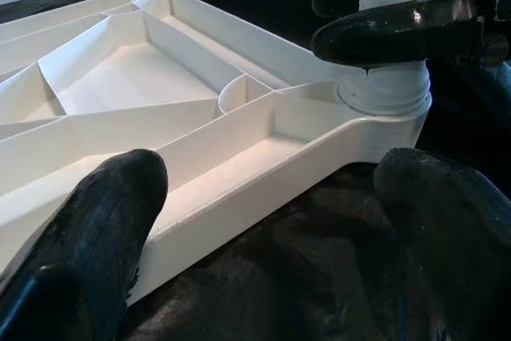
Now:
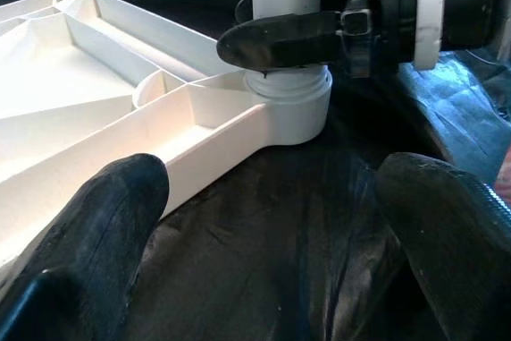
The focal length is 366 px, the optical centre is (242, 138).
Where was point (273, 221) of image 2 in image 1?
[364, 247]
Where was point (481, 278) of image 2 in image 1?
on the gripper
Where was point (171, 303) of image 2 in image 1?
[257, 326]
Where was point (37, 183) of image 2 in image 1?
hidden
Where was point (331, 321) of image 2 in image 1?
out of view
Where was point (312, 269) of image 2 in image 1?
[411, 308]
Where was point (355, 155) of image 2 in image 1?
hidden
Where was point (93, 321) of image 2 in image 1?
on the gripper
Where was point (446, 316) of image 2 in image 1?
on the gripper
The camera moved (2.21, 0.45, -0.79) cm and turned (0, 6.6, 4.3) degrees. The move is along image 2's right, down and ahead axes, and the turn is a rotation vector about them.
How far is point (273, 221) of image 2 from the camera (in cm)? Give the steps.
In image 1: (364, 247)
Lens distortion: small
Without the rotation = (364, 247) rotated by (0, -6.6, -4.3) degrees = (326, 236)
Shift in x = 326 - 273 = 53 px
Pixels from centre = 326 - 242 = 84 px
Depth = (focal length × move right - pixels from centre × move ahead) / shift = (366 × 2.21 - 84 × (-0.79)) / 53 = (808.86 - (-66.36)) / 53 = 875.22 / 53 = 16.5 cm
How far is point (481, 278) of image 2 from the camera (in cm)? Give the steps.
In image 1: it moves with the camera, so can't triangulate
Depth ≈ 6.4 cm
